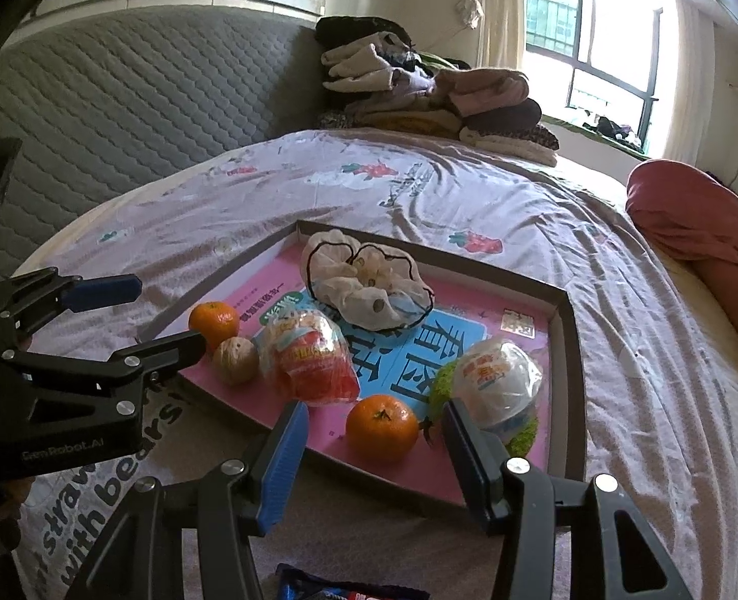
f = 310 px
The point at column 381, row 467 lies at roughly 0.156 m from the camera.
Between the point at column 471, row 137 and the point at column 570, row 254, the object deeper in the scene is the point at column 471, row 137.
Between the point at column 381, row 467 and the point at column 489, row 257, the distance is 0.291 m.
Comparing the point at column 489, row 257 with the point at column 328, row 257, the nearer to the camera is the point at column 328, row 257.
